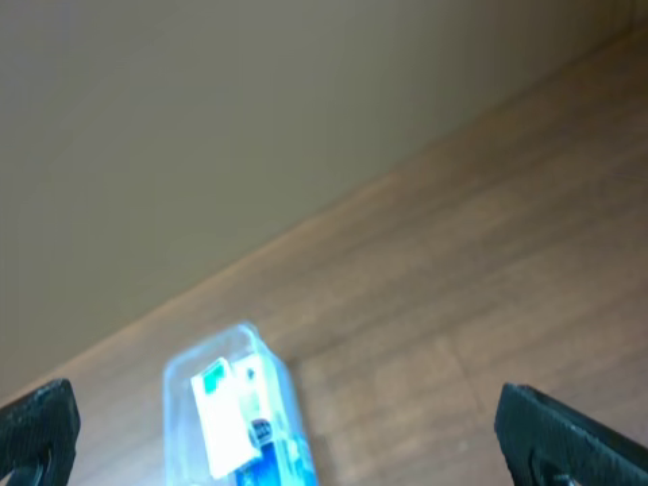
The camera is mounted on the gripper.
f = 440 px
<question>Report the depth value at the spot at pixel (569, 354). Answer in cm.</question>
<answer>approx. 44.5cm</answer>
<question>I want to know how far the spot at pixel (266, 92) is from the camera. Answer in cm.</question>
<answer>approx. 55.2cm</answer>
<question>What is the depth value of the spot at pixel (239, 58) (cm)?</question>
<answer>approx. 51.4cm</answer>
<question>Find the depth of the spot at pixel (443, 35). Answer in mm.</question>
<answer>approx. 582mm</answer>
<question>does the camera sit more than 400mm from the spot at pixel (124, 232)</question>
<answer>yes</answer>
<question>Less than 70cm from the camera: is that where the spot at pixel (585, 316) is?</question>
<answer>yes</answer>
